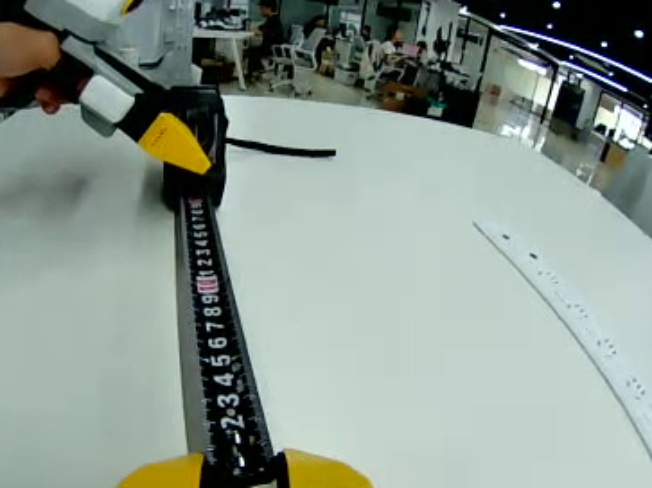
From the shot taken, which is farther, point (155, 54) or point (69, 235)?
point (155, 54)

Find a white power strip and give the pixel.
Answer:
(586,331)

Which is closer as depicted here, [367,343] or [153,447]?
[153,447]

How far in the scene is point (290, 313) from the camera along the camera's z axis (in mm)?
205

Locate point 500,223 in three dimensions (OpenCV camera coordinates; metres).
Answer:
(0.191, -0.025, 0.382)

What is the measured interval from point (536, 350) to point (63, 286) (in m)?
0.301

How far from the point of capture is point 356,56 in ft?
17.086

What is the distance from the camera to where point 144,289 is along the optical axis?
0.194m

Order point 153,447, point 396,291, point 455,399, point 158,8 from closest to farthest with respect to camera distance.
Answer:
point 153,447 < point 455,399 < point 396,291 < point 158,8

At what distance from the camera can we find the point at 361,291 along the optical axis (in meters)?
0.234

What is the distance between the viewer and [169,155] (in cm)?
23.3

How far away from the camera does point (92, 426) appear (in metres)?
0.120

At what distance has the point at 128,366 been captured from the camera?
0.150 meters

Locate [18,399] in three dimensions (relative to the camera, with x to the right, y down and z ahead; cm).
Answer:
(-13.2, 6.8, 11.5)

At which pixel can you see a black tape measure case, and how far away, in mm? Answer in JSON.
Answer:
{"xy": [196, 119], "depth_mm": 245}

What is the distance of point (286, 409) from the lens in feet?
0.503

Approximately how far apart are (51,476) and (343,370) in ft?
0.464

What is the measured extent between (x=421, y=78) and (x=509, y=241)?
16.299 feet

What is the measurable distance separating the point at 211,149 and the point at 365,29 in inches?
251.01
